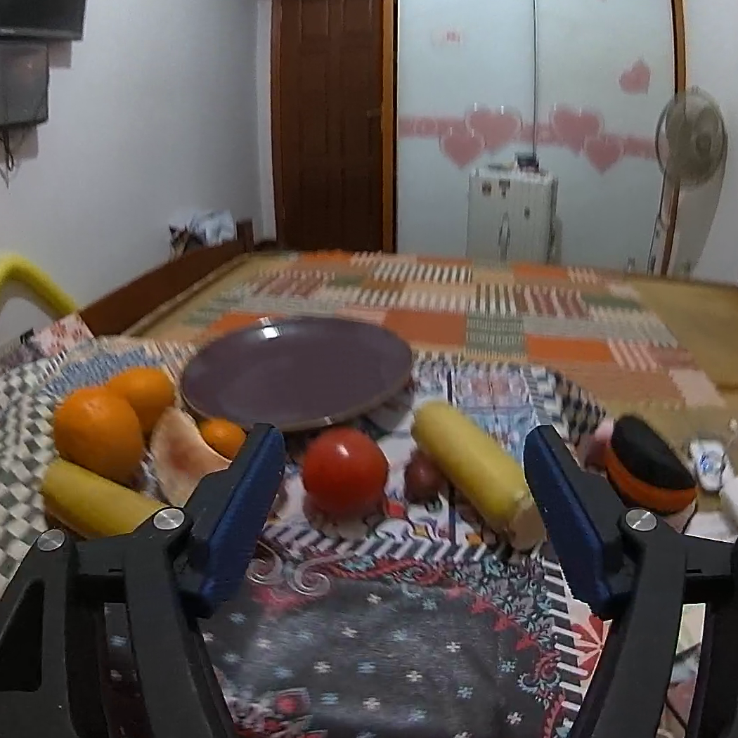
[request] Is the corn cobs too wide for fingers limited to a 0.02 m opening?
[reply] yes
[request] To get to the corn cobs in this view, which way must the tomato at (343, 470) slide, left or right?
[reply] right
